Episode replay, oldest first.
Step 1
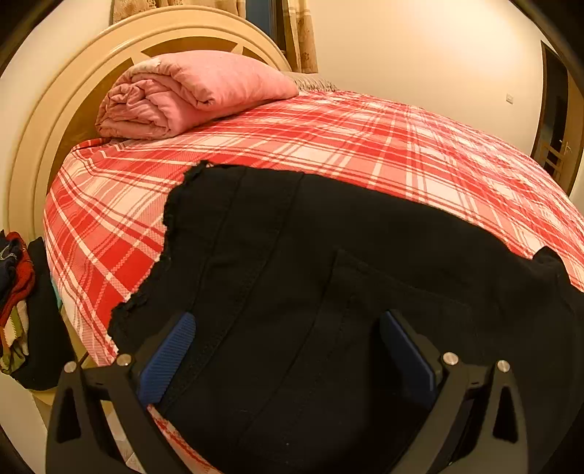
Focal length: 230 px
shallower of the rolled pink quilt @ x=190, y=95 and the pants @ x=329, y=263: the pants
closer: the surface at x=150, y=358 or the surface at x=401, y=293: the surface at x=150, y=358
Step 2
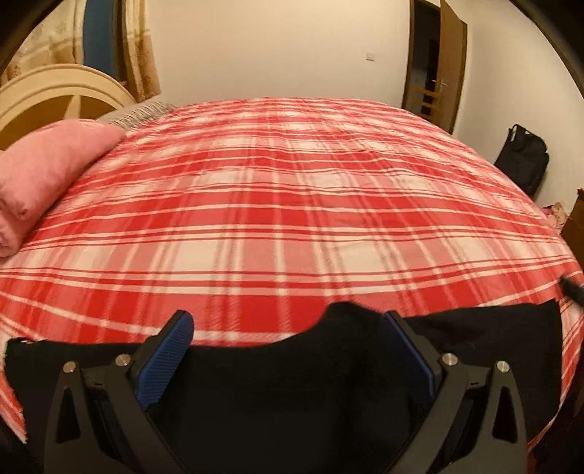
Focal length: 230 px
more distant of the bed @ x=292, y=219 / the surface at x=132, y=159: the surface at x=132, y=159
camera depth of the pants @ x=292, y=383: 112 millimetres
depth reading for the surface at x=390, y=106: 1079 millimetres
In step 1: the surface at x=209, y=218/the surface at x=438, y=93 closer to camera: the surface at x=209, y=218
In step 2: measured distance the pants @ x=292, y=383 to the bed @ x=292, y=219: 183 millimetres
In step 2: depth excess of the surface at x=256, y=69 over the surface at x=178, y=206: 1140 millimetres
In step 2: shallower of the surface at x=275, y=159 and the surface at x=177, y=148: the surface at x=275, y=159
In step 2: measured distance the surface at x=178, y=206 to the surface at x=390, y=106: 1408 millimetres
